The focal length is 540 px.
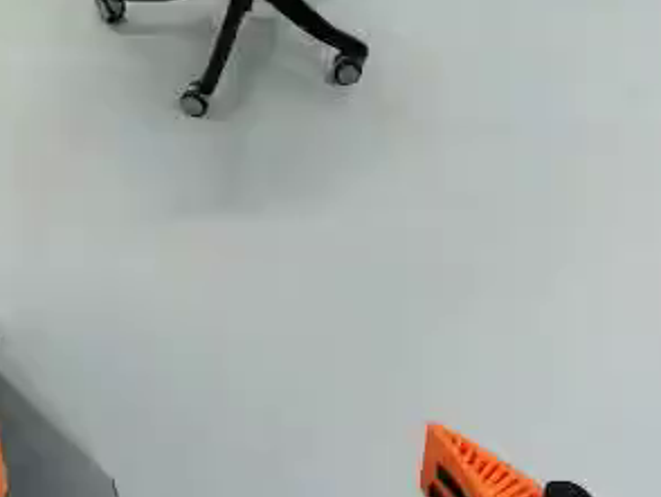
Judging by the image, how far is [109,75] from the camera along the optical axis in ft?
4.163

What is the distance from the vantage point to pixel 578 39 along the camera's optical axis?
164.2 cm

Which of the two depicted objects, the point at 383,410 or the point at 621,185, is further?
the point at 621,185

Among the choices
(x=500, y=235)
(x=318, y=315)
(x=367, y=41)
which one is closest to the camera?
(x=318, y=315)

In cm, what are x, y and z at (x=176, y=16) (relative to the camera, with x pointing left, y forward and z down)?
(39.9, 141.6, -59.3)

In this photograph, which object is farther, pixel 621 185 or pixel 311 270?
pixel 621 185

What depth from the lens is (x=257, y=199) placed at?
1164 millimetres

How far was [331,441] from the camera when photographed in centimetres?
92.1

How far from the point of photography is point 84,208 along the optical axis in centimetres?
106.1

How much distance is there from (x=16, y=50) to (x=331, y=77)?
30.40 inches

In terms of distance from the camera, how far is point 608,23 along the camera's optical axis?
5.572 feet

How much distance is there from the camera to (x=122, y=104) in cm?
122.9

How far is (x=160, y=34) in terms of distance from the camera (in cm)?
137.3

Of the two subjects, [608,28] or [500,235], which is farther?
[608,28]

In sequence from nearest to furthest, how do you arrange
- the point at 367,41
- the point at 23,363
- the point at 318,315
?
the point at 23,363, the point at 318,315, the point at 367,41

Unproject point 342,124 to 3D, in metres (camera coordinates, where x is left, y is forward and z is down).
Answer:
(-0.020, 1.324, -0.279)

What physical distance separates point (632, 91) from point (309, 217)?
923 millimetres

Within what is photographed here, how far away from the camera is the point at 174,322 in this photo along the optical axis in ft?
3.189

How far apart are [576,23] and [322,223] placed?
38.67 inches

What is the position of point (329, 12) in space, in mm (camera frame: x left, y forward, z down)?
(16, 1530, -610)

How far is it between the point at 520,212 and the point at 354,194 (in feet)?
1.173

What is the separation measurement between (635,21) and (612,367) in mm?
1058

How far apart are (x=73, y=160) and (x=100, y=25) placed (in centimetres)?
43.7
